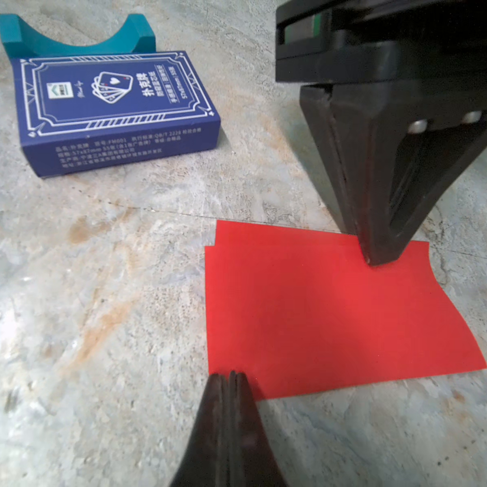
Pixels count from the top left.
Prompt: The red paper @ (319, 322) width? [mm] Format: JSON
Response: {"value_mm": 65}

